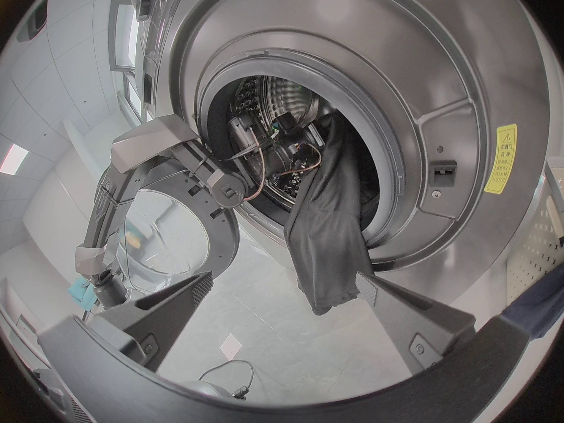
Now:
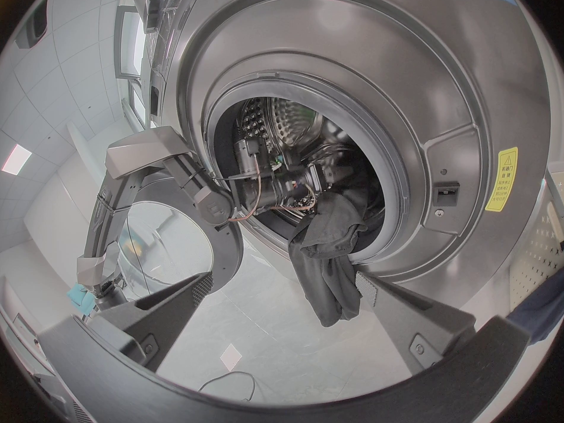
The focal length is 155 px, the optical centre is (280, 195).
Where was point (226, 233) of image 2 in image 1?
[221, 221]
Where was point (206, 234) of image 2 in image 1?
[202, 222]
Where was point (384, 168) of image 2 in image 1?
[378, 145]
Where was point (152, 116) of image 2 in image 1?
[146, 105]
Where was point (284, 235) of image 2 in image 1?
[280, 222]
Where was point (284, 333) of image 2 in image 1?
[281, 321]
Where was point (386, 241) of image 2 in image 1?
[381, 224]
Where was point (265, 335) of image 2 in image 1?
[262, 323]
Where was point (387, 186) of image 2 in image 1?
[381, 164]
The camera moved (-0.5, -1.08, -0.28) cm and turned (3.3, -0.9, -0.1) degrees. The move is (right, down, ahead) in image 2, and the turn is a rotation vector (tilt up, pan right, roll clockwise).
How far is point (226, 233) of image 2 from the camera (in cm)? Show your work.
Match in image 1: (221, 221)
Lens distortion: small
Without the rotation = (221, 221) rotated by (-3.3, 0.9, 0.1) degrees = (223, 230)
Shift in x = 223 - 226 = -3 px, too small to triangulate
Depth by eye ≈ 37.6 cm
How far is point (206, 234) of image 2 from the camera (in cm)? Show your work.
Match in image 1: (202, 222)
Lens distortion: too large to triangulate
Depth by eye ≈ 36.0 cm
